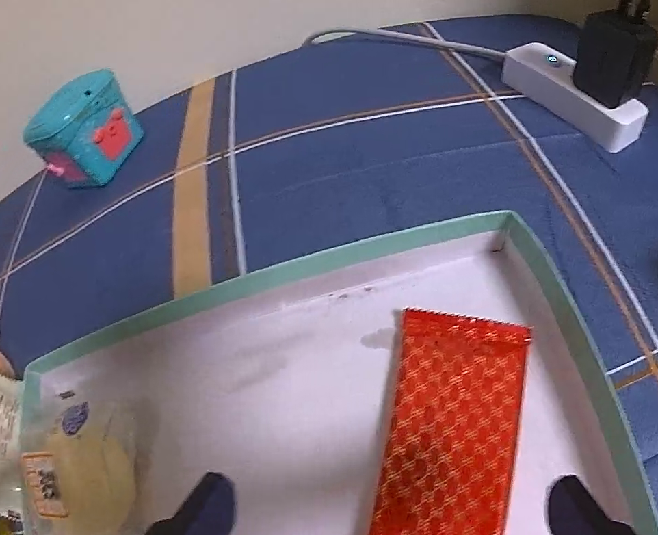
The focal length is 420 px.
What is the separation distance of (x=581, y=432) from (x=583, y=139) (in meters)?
0.212

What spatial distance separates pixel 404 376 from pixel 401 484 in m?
0.047

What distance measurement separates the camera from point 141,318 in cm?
20.5

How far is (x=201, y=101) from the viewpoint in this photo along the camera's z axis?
37.1 centimetres

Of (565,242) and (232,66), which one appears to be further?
(232,66)

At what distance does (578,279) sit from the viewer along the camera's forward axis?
0.638ft

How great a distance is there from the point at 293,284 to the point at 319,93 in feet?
0.647

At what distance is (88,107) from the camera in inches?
11.29

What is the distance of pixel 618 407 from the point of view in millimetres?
131

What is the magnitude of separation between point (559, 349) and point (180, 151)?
305 millimetres

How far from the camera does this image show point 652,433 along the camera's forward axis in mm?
141

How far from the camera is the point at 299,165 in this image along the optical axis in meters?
0.278

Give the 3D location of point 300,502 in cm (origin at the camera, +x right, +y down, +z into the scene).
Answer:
(-1.5, 9.9, 16.0)

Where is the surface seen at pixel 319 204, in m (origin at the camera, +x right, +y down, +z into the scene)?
(-0.006, -0.038, 0.254)

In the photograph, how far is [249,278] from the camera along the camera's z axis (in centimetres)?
20.1

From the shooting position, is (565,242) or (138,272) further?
(138,272)

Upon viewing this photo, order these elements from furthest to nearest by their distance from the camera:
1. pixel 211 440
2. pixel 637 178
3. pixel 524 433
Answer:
pixel 637 178
pixel 211 440
pixel 524 433

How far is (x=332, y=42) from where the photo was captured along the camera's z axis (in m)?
0.391

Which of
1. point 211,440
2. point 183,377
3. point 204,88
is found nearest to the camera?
point 211,440

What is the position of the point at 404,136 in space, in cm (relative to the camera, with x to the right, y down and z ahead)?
(4.9, -9.2, 27.8)

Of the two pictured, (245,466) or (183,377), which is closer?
(245,466)

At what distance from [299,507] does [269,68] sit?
0.375 metres

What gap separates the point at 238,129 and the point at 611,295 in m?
0.286
